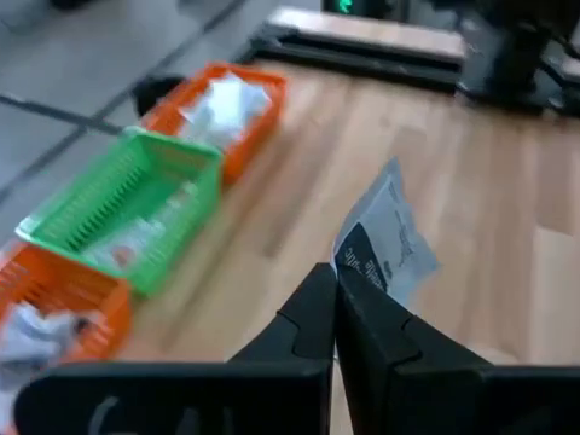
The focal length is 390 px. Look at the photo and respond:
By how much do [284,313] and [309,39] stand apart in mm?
611

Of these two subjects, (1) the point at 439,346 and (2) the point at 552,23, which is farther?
(2) the point at 552,23

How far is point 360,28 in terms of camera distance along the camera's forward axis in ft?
2.11

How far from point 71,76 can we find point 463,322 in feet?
8.50

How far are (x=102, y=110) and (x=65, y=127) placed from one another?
194 mm

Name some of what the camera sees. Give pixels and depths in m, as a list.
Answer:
- packet (383, 245): 0.118 m
- baskets (127, 212): 0.404 m

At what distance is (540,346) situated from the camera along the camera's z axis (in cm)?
29.5

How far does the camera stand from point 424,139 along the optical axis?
0.47m

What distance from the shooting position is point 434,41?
23.66 inches

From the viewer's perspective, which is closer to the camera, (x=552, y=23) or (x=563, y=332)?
(x=563, y=332)

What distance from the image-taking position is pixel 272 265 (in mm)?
360

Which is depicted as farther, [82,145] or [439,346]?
[82,145]

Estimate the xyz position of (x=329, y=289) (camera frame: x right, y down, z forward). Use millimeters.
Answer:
(9, 16, 88)

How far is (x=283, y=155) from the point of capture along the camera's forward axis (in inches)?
18.11

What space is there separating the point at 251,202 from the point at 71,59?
257.6 centimetres

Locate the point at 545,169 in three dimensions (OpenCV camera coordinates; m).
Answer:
(0.282, -0.053, 0.419)

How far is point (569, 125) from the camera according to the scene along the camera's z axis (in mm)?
465

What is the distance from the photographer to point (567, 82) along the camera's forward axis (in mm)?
480
